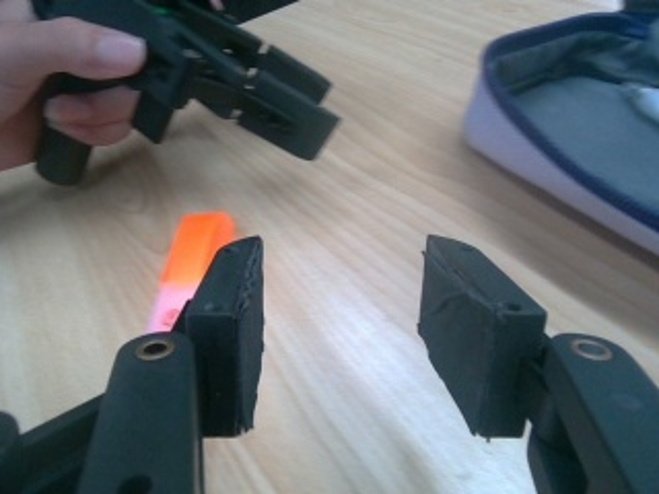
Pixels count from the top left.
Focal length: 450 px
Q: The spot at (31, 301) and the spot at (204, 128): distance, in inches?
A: 5.5
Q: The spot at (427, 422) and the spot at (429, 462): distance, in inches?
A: 0.5
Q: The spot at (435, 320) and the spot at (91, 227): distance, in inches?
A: 7.5
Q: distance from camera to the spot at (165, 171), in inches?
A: 9.7
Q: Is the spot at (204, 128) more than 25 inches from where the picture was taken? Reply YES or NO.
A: NO
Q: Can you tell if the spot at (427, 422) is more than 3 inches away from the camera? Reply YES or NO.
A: YES
